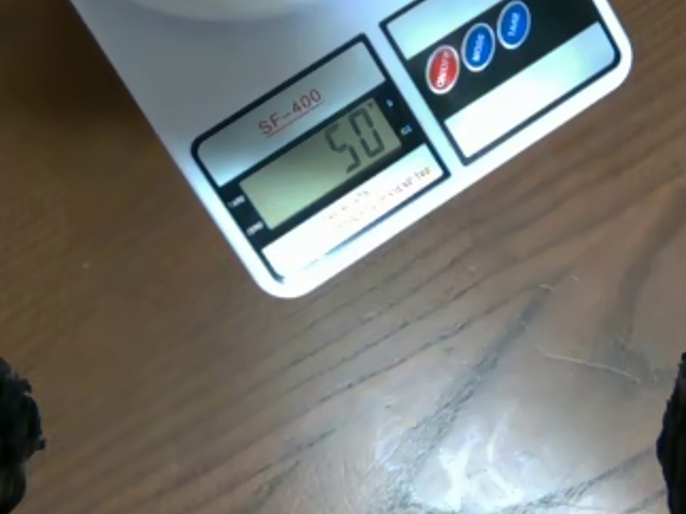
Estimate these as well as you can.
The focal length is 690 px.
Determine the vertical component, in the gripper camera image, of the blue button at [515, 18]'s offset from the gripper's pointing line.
Up by 0.016 m.

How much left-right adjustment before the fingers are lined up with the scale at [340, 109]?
Left by 0.004 m.

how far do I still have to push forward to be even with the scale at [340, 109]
0.138 m.

